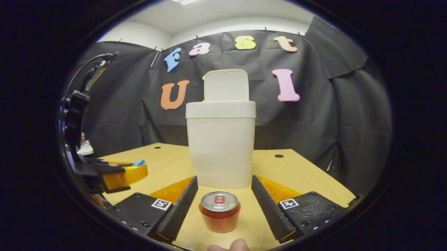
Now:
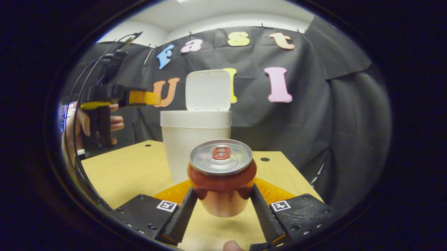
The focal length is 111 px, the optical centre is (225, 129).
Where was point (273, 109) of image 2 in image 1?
[283, 108]
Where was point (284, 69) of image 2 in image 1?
[290, 71]
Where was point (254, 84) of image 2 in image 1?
[263, 85]
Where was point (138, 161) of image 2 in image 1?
[149, 161]
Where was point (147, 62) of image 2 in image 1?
[154, 65]
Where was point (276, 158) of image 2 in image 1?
[289, 154]
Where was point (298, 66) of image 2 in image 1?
[302, 67]
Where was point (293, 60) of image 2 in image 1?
[298, 62]
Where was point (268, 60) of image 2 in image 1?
[274, 62]
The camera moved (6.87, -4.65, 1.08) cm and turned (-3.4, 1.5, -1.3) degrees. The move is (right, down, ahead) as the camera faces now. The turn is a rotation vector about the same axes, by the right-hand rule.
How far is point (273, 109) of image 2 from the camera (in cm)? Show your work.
Match in image 1: (283, 108)
Lens distortion: too large to triangulate
Depth by eye ≈ 65.9 cm
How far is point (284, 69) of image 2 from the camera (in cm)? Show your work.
Match in image 1: (290, 71)
Lens distortion: too large to triangulate
Depth by eye ≈ 59.0 cm
